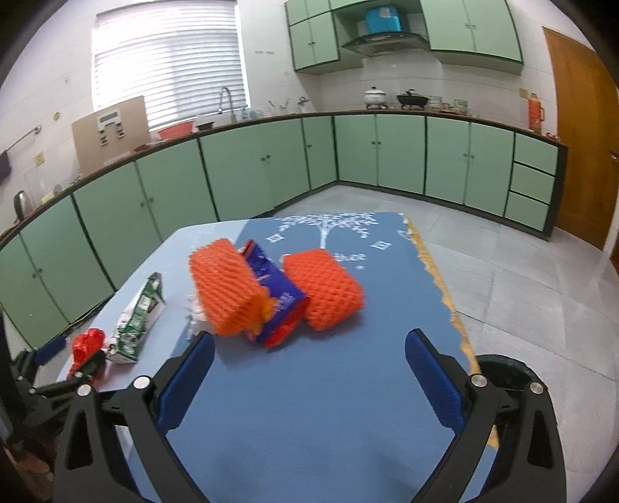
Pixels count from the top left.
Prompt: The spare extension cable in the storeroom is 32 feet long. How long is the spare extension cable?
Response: 32 feet

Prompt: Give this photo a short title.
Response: Robot Grippers at a Kitchen Table

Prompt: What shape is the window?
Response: Rectangular

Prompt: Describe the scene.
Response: A robot with black grippers faces a table with a blue covering, on which sit two orange textured items, a shiny blue package and a green and white package. Behind it is a kitchen with green cabinets, a dark countertop and a window with white blinds. A brown door stands on the right.

Prompt: Please tell me the depth of the blue snack bag @ (279, 298) as seen from the camera. Measure in cm. Answer in a sentence.
Response: The depth at the blue snack bag @ (279, 298) is 23.1 cm.

Prompt: Can you measure the blue snack bag @ (279, 298) to the blue cloth @ (310, 406) (cm)? Answer in a sentence.
Response: The blue cloth @ (310, 406) lies at a distance from the blue snack bag @ (279, 298) of about 10.8 cm.

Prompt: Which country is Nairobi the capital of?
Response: Nairobi is the capital of Kenya.

